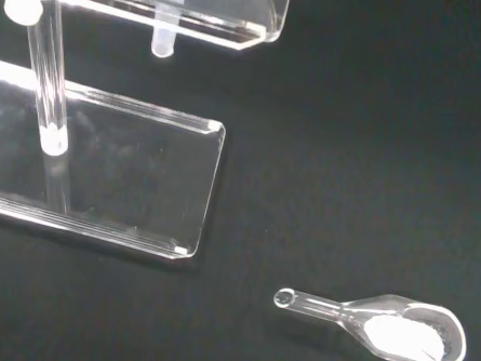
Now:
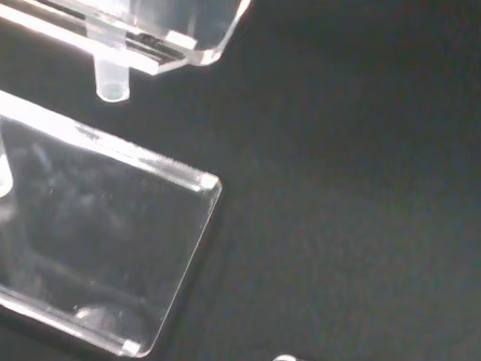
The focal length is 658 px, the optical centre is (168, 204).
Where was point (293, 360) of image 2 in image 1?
[292, 291]
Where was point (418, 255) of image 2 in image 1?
[379, 207]
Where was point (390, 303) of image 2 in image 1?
[360, 245]
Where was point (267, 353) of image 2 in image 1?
[270, 289]
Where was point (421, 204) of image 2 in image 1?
[379, 168]
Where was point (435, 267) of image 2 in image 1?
[392, 216]
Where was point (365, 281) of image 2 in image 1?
[340, 230]
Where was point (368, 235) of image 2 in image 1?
[340, 194]
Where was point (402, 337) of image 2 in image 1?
[370, 270]
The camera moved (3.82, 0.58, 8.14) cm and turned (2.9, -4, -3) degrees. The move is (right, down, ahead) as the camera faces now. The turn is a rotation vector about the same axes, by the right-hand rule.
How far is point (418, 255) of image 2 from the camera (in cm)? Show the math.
Match in image 1: (379, 207)
Lens distortion: small
With the camera's turn undone = (379, 207) rotated by (-2.9, 4, 3) degrees = (430, 253)
Shift in x = 430 − 418 = 12 px
Pixels from centre = 430 − 168 = 262 px
Depth = (focal length × move right − pixels from centre × move ahead) ÷ shift = (658 × 3.82 − 262 × 8.14) ÷ 12 = (2513.56 − 2132.68) ÷ 12 = 380.88 ÷ 12 = 31.7 cm
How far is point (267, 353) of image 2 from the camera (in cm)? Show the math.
Match in image 1: (270, 289)
Lens distortion: small
With the camera's turn undone = (270, 289) rotated by (-2.9, 4, 3) degrees = (313, 331)
Shift in x = 313 − 267 = 46 px
Pixels from centre = 313 − 168 = 145 px
Depth = (focal length × move right − pixels from centre × move ahead) ÷ shift = (658 × 3.82 − 145 × 8.14) ÷ 46 = (2513.56 − 1180.3) ÷ 46 = 1333.26 ÷ 46 = 29.0 cm
